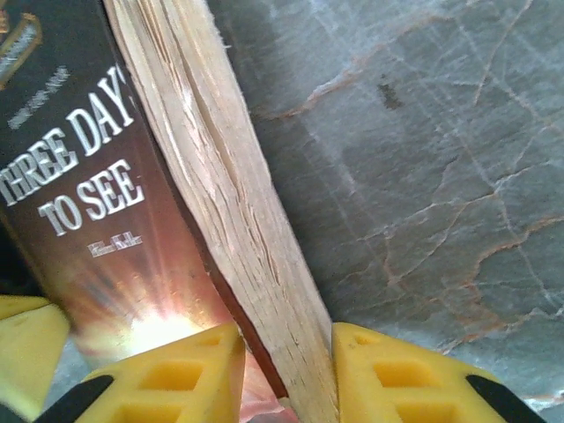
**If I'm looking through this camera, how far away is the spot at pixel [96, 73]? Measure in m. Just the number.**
0.090

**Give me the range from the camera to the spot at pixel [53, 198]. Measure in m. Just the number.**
0.123

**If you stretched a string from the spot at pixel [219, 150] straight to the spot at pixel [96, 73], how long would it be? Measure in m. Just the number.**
0.043

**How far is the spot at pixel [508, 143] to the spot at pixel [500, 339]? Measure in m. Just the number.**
0.050

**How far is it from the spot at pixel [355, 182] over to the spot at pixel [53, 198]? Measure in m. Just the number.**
0.108

